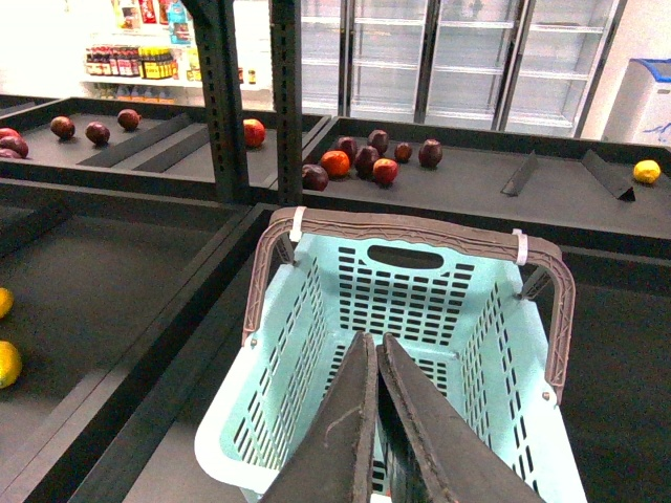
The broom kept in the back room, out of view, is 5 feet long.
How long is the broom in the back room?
The broom is 5 feet long.
Which has the larger depth value, the basket at pixel (302, 346) or the spot at pixel (213, 110)?
the spot at pixel (213, 110)
Between the spot at pixel (474, 396) and the spot at pixel (275, 368), which is nearer the lens?
the spot at pixel (275, 368)
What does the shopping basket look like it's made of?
It seems to be made of plastic.
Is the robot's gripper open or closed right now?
It looks closed
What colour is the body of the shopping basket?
Pale mint green
